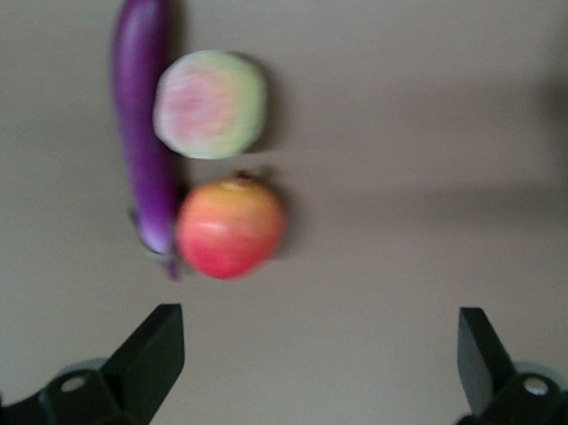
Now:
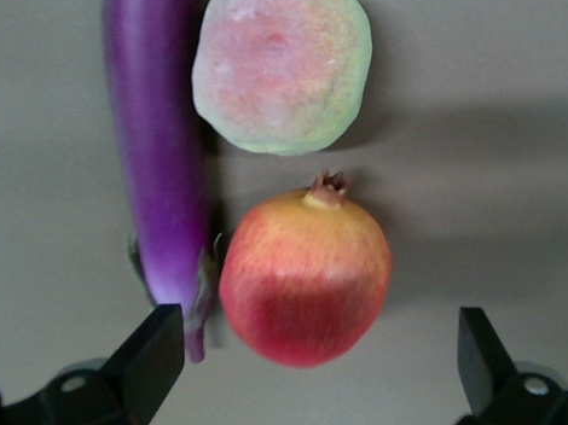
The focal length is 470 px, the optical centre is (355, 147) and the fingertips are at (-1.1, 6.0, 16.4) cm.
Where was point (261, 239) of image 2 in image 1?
[197, 207]
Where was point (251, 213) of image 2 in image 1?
[194, 191]
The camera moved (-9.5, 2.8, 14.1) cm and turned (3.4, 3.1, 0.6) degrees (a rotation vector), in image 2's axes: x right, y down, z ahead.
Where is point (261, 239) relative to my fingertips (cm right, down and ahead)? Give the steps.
In image 1: (197, 207)
Lens distortion: small
Without the rotation = (197, 207) rotated by (-3.4, -3.1, -0.6) degrees = (167, 239)
Shift in x = 167 − 261 = -94 px
Pixels from centre = 167 − 355 = -188 px
Depth = (focal length × move right − pixels from centre × move ahead) ÷ shift = (470 × (-9.5) − (-188) × 14.1) ÷ (-94) = (-4465 − (-2650.8)) ÷ (-94) = -1814.2 ÷ (-94) = 19.3 cm
Right of the camera = (x − centre x) × depth ÷ focal length = (261 − 355) × 19.3 ÷ 470 = -3.9 cm
Down from the camera = (y − centre y) × depth ÷ focal length = (239 − 147) × 19.3 ÷ 470 = 3.8 cm
From the fingertips = (right, down, depth) − fingertips = (-3.9, 3.8, 19.3) − (-1.1, 6.0, 16.4) = (-2.8, -2.2, 2.9) cm
Would the fingertips close on that exact spot? no
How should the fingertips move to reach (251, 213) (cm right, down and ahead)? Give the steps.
In image 1: (194, 191)
Lens distortion: small
Without the rotation = (194, 191) rotated by (-3.4, -3.1, -0.6) degrees = (164, 222)
Shift in x = 164 − 251 = -87 px
Pixels from centre = 164 − 355 = -191 px
Depth = (focal length × move right − pixels from centre × move ahead) ÷ shift = (470 × (-9.5) − (-191) × 14.1) ÷ (-87) = (-4465 − (-2693.1)) ÷ (-87) = -1771.9 ÷ (-87) = 20.4 cm
Right of the camera = (x − centre x) × depth ÷ focal length = (251 − 355) × 20.4 ÷ 470 = -4.5 cm
Down from the camera = (y − centre y) × depth ÷ focal length = (213 − 147) × 20.4 ÷ 470 = 2.9 cm
From the fingertips = (right, down, depth) − fingertips = (-4.5, 2.9, 20.4) − (-1.1, 6.0, 16.4) = (-3.4, -3.1, 4.0) cm
Would the fingertips close on that exact spot? no
